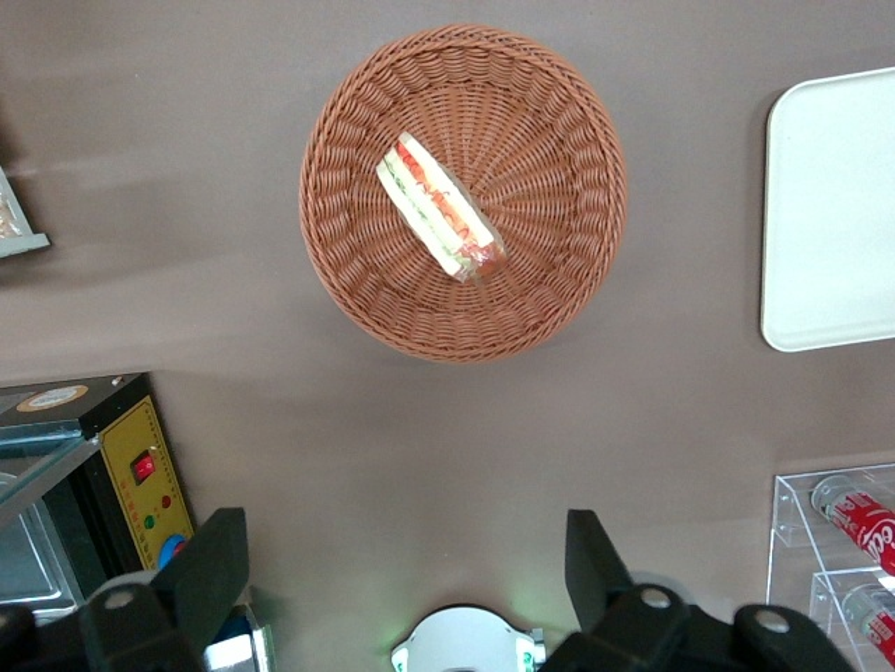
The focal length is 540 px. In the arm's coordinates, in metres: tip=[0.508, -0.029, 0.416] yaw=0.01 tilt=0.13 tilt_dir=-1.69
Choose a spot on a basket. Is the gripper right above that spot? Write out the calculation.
Basket: pixel (498, 108)
Where the gripper would land: (443, 280)
Offset right in the image ~ 0.053 m
Offset up in the image ~ 0.160 m
Image right, in the arm's axes = (cos(yaw), sin(yaw)) = (cos(0.01), sin(0.01)) = (1.000, 0.010)
Image up, in the arm's axes = (-sin(yaw), cos(yaw)) = (-0.010, 1.000)
Move = offset right * image right + offset up * image up = 0.053 * (1.000, 0.010) + 0.160 * (-0.010, 1.000) = (0.051, 0.161) m
Target = tip + move = (0.508, -0.029) + (0.051, 0.161) = (0.559, 0.132) m
Length of the move = sqrt(0.051**2 + 0.161**2) = 0.169 m
Lined up (within 0.02 m)? 0.169 >= 0.02, so no
